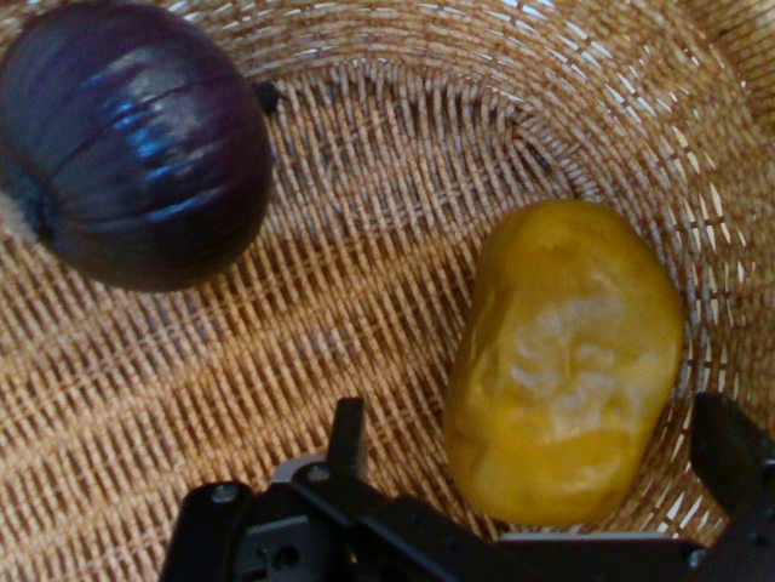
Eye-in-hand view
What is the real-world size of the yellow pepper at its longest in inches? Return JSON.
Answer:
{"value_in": 3.5}
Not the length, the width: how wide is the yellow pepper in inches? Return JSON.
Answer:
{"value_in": 2.2}
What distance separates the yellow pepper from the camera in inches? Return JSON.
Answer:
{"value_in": 7.5}
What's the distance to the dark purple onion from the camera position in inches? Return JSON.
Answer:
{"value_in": 6.6}
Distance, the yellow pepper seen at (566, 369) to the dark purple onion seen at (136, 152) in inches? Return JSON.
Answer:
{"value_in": 4.6}
